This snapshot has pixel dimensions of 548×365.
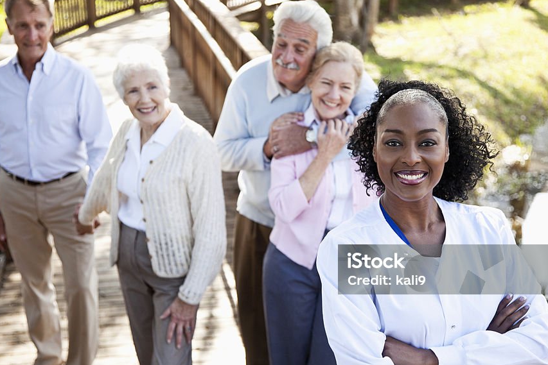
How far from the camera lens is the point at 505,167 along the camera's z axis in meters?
10.1

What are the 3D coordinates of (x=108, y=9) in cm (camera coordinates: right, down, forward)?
(-277, -290, 1377)

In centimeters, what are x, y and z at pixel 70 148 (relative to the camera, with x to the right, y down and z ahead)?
(-93, -16, 377)

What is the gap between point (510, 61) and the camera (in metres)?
13.1

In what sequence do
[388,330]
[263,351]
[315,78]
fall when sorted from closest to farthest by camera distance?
[388,330]
[315,78]
[263,351]

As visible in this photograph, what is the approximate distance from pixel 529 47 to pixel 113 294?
1097 cm

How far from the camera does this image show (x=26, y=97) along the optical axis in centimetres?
369

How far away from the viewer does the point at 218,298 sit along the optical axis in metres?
4.79

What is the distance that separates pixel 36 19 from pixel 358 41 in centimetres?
1099

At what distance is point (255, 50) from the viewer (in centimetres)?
445

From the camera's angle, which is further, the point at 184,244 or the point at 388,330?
the point at 184,244

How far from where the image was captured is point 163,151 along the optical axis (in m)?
2.95

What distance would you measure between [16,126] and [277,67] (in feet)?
4.44

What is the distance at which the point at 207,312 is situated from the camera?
4.62 m

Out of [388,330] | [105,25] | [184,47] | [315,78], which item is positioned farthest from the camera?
[105,25]

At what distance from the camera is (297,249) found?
9.36 feet

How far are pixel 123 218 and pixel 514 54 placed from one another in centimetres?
1166

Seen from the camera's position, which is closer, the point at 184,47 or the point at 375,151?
the point at 375,151

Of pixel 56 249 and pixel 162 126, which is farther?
pixel 56 249

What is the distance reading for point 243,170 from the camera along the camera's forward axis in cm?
325

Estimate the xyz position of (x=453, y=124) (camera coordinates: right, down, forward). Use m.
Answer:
(0.47, -0.15, 2.15)

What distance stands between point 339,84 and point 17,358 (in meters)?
2.41

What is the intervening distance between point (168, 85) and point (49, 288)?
1.47 meters
